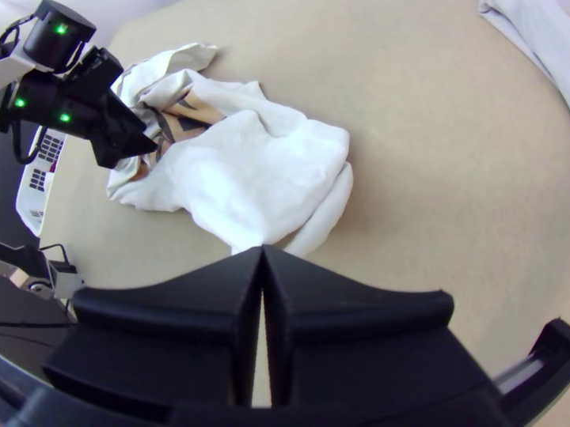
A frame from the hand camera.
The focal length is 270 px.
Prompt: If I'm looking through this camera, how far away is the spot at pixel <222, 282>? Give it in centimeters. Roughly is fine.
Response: About 6 centimeters.

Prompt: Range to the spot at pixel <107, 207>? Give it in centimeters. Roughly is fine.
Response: The depth is 41 centimeters.

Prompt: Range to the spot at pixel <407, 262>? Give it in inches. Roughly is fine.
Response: 10 inches, roughly.

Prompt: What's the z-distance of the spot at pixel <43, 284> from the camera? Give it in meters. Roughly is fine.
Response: Its depth is about 0.33 meters.

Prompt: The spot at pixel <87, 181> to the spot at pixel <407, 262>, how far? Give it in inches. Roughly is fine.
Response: Around 23 inches, point to point.

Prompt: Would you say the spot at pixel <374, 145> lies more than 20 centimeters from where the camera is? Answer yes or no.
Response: Yes

